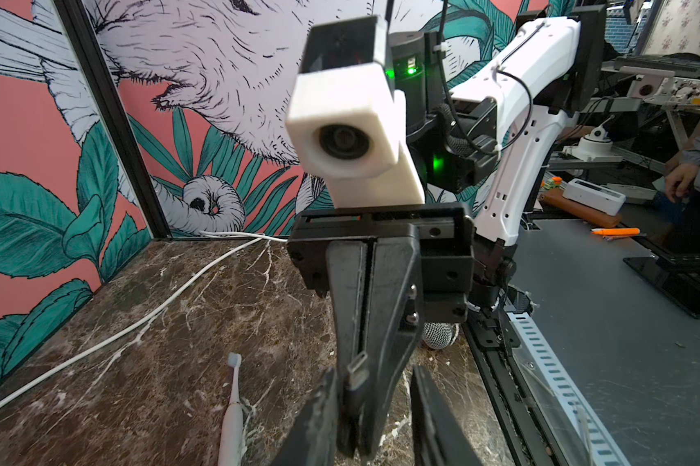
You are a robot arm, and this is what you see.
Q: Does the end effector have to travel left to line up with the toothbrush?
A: Yes
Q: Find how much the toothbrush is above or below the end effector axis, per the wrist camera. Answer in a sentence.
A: In the eye-in-hand camera, the up/down gap between the gripper's aim and the toothbrush is 279 millimeters down.
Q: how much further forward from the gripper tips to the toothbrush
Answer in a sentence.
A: Looking down the gripper's axis, the fingertips are behind the toothbrush by 115 millimeters.
